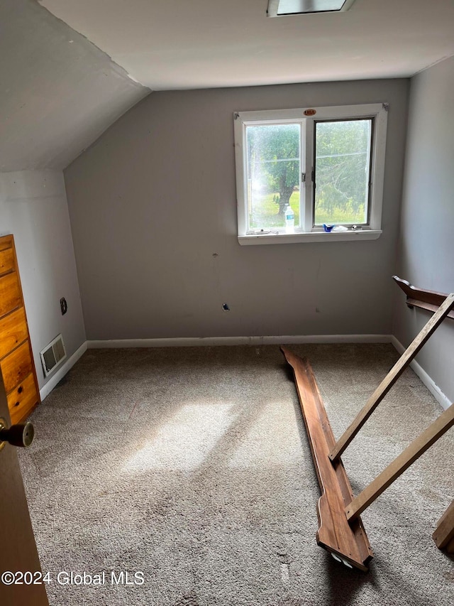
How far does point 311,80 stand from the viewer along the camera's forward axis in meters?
2.98

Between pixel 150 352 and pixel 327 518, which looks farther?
pixel 150 352

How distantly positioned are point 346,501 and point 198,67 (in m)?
2.33

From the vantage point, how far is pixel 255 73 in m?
2.64

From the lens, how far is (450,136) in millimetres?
2461

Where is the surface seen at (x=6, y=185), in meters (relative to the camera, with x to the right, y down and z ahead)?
(-1.33, -0.71, 2.58)

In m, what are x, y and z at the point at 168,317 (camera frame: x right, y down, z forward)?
(-0.50, 0.13, 3.62)

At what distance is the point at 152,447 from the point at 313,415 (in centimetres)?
93

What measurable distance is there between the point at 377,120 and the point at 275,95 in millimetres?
761

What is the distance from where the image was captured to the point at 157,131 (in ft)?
10.5

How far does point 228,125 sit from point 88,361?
2.14 meters

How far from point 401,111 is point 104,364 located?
9.56 ft

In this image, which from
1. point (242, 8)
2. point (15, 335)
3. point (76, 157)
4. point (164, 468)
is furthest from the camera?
point (76, 157)

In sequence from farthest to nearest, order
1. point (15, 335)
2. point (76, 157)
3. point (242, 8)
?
point (76, 157)
point (15, 335)
point (242, 8)

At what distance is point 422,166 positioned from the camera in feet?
9.32

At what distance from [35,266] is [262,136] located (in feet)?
6.24

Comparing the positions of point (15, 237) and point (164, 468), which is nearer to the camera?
point (164, 468)

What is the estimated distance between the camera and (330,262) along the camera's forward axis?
3408 mm

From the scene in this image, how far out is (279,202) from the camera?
336 cm

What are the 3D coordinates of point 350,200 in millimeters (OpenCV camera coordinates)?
(955, -793, 3320)

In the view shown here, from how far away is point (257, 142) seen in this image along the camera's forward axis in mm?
3256

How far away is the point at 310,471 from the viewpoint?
2.10 meters

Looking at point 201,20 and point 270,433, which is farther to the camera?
point 270,433
